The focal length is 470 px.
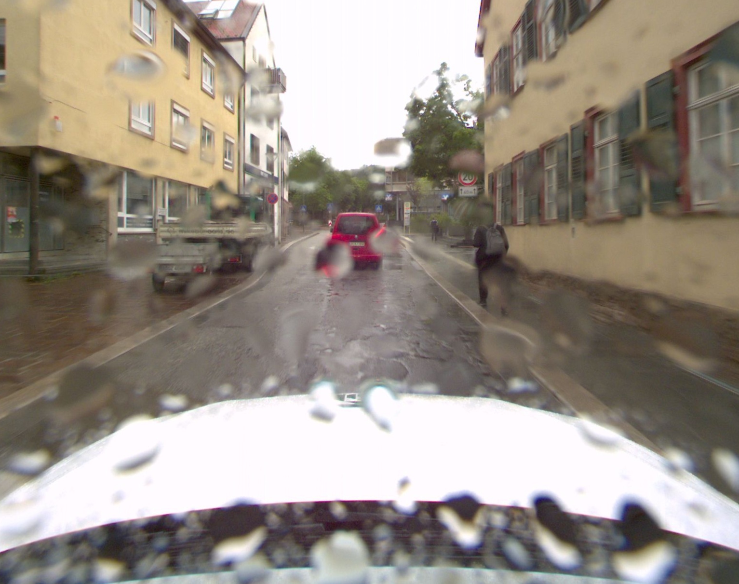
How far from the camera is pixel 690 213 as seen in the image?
16.1 feet

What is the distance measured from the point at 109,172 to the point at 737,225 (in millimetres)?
15528

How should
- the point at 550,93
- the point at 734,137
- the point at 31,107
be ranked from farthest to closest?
the point at 31,107 → the point at 550,93 → the point at 734,137

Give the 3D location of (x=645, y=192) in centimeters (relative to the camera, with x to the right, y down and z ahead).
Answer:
(331, -120, 566)

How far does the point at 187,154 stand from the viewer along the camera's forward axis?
1949cm

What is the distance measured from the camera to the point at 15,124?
10849 millimetres

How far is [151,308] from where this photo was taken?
359 inches

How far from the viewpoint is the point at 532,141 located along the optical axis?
9.63 m

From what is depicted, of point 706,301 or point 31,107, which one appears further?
point 31,107

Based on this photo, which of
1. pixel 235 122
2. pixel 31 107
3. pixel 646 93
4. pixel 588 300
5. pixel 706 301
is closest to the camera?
pixel 706 301

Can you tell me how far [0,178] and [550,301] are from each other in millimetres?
13755

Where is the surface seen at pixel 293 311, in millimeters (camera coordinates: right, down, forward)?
(-1299, 284, 7943)

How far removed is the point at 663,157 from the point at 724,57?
1.13m

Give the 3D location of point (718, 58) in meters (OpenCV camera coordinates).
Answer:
(3.43, -2.28, 4.46)

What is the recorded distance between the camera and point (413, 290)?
10550 mm

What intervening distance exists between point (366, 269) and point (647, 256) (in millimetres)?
9739

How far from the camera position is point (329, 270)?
14.5 meters

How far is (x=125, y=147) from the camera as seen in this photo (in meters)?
14.7

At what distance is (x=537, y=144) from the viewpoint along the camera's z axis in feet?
30.9

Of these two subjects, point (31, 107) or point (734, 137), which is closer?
point (734, 137)

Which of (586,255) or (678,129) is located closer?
(678,129)

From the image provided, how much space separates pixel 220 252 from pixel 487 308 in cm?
625

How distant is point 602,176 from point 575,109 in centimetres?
134
